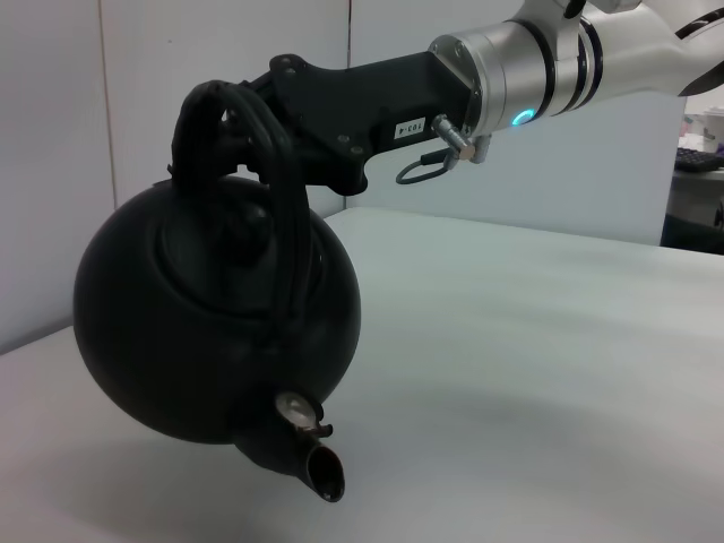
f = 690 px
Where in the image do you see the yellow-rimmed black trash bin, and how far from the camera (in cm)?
The camera can't see the yellow-rimmed black trash bin from here.

Give me the depth of the surface at [516, 339]. I need it in cm. Reply in plain English.
52.4 centimetres.

Find the depth of the teapot near [216, 328]. I need it in cm. Reply in plain English.
Estimated at 26.5 centimetres.

quick check: the surface at [292, 377] or the surface at [80, 506] closer to cam? Reply in plain English.
the surface at [292, 377]

